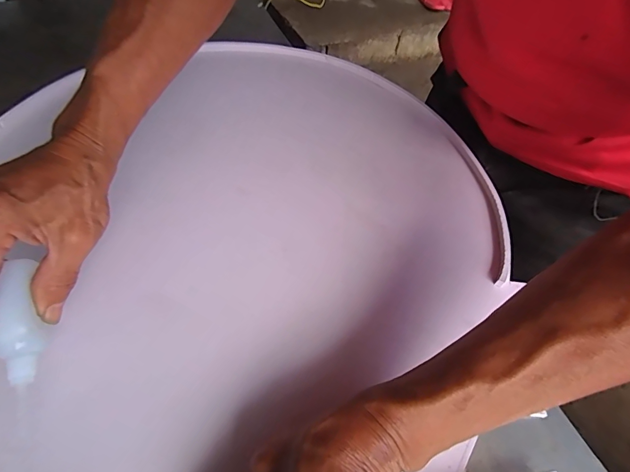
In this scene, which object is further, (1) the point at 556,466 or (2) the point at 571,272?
(1) the point at 556,466

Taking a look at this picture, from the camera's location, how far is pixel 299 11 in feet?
5.92

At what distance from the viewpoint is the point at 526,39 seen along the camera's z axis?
0.25 metres

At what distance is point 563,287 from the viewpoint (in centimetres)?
21.7

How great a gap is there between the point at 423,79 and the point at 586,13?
7.005ft

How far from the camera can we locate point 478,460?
0.27 m

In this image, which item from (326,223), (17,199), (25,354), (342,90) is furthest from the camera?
(342,90)

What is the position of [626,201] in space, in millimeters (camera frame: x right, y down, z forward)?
(305, -33, 363)

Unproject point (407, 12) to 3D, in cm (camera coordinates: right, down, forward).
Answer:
(48.6, -117.5, 194.8)

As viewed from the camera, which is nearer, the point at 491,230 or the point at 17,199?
the point at 17,199

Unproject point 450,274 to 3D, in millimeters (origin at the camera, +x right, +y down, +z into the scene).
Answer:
(129, 37, 351)

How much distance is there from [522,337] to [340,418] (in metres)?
0.12

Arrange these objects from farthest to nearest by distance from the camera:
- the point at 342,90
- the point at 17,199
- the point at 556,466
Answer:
the point at 342,90
the point at 556,466
the point at 17,199

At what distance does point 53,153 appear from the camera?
24.6 centimetres

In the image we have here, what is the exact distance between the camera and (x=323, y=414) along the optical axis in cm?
22.8

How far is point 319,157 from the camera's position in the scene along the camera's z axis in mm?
437

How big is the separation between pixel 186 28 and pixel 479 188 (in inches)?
12.91

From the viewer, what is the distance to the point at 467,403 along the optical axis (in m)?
0.21

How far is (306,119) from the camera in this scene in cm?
47.7

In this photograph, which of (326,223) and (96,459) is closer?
(96,459)

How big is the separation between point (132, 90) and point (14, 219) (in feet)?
0.40

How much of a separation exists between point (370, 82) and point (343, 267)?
0.28m

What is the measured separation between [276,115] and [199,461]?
38.8cm
